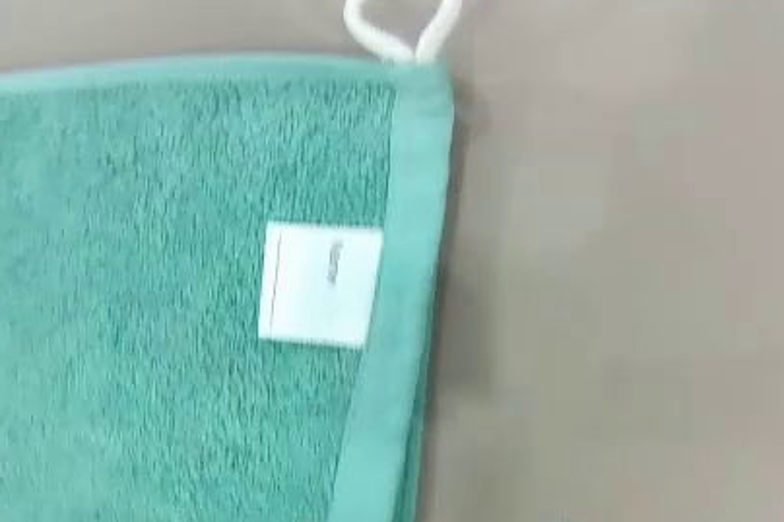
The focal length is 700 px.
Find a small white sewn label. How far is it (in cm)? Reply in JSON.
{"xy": [321, 270], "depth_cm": 20.4}
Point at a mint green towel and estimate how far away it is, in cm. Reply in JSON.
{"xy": [0, 342], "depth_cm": 23.5}
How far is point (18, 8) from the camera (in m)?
0.216
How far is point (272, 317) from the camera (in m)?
0.210
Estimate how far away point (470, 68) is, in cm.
18.8
